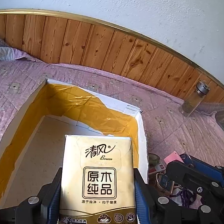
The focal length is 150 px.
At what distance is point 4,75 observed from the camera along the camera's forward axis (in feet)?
1.435

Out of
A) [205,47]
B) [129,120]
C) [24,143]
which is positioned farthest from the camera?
[205,47]

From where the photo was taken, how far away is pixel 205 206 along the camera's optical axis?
0.198 ft

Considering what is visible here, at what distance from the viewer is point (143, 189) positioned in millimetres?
82

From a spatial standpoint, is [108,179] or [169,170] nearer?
[108,179]

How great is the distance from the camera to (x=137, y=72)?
66.1 centimetres

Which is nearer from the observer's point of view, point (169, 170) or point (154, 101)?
point (169, 170)

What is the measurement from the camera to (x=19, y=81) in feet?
1.444

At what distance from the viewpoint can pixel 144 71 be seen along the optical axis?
25.82 inches

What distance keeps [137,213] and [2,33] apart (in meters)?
0.751

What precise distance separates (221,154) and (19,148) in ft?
2.721

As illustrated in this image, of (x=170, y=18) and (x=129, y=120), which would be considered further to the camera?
(x=170, y=18)

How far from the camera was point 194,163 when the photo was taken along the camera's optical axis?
128mm

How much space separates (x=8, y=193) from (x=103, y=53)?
58.1cm

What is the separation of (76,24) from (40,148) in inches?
18.49

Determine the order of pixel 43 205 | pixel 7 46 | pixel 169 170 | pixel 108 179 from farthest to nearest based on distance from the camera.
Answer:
pixel 7 46 > pixel 169 170 > pixel 108 179 > pixel 43 205

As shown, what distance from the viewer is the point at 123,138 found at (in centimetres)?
11.3

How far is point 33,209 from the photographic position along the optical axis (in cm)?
5.7

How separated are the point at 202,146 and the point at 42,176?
1.999ft

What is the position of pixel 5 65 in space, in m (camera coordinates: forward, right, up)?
(0.465, -0.412, 0.201)

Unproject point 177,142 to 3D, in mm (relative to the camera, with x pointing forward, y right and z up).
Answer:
(503, 241, -104)

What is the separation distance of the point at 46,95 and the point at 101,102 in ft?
0.431

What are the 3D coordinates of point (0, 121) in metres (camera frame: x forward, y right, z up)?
(0.312, -0.290, -0.014)
